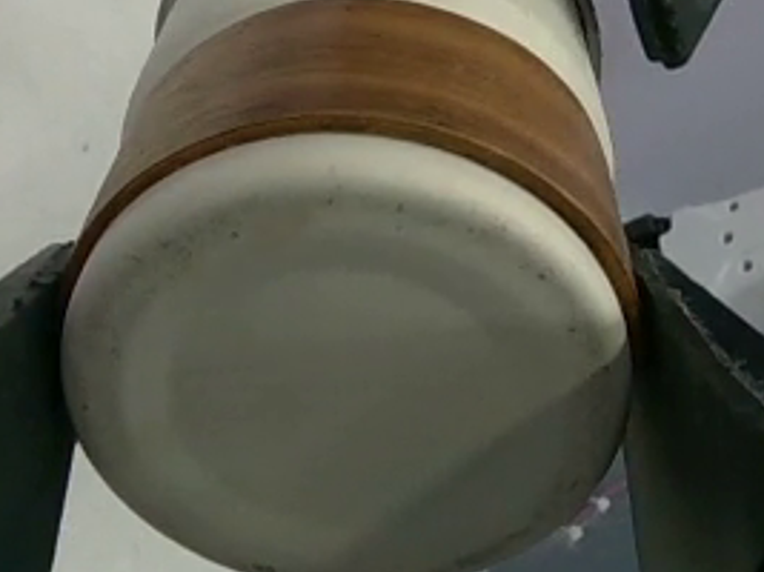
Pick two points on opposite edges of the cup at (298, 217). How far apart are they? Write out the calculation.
True size ~ 5.6 cm
Edges: (96, 203), (624, 242)
Size in pixels = sqrt((624 - 96)**2 + (242 - 203)**2) = 529 px
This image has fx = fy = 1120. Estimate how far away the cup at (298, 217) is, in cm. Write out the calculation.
Distance = focal length * true size / size in pixels = 1120 * 5.6 / 529 = 11.9 cm
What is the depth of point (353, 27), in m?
0.13
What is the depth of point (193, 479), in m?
0.12
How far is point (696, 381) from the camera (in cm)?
10.1
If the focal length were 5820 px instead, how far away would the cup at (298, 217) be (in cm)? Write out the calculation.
Distance = focal length * true size / size in pixels = 5820 * 5.6 / 529 = 61.6 cm
